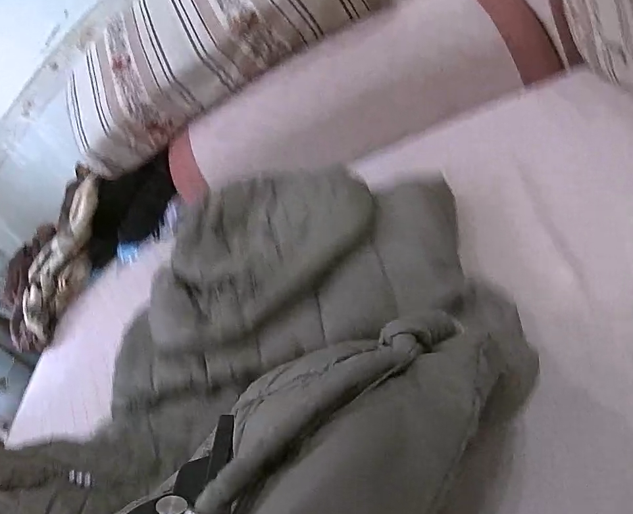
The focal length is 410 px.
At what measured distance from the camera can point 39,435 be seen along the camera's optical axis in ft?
1.997

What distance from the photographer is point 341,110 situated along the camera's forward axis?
694 millimetres

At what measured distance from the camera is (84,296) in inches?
37.68

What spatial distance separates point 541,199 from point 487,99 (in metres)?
0.320

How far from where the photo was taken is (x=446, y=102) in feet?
2.153

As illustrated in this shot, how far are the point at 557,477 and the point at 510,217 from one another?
0.284 meters

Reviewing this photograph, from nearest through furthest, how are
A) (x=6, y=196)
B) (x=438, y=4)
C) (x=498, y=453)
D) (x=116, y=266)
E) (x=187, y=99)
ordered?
(x=498, y=453)
(x=438, y=4)
(x=187, y=99)
(x=116, y=266)
(x=6, y=196)

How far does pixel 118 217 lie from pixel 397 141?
728 mm

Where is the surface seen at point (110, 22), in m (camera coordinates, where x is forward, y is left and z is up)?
(0.799, 0.478, 0.617)

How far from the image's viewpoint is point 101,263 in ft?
3.309

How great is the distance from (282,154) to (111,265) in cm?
57.2

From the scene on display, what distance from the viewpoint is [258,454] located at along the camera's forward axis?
7.4cm

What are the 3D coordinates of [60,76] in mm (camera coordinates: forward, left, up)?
(909, 692, 554)

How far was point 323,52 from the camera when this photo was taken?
0.696 m

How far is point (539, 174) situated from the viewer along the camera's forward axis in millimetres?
440

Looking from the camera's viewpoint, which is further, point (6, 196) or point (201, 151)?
point (6, 196)

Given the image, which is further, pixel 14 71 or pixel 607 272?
pixel 14 71

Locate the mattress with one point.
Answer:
[629, 297]
